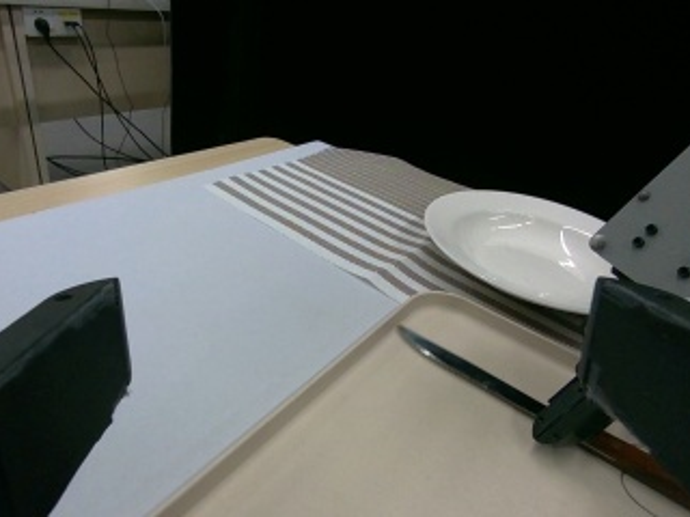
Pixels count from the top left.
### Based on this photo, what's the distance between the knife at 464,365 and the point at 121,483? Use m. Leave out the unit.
0.220

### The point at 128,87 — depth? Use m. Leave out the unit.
1.826

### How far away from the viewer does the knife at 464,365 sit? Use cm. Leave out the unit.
32.4

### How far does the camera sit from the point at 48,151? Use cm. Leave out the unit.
206.1

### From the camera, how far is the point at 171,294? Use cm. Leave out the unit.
34.4

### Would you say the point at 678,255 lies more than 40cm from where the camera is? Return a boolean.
False

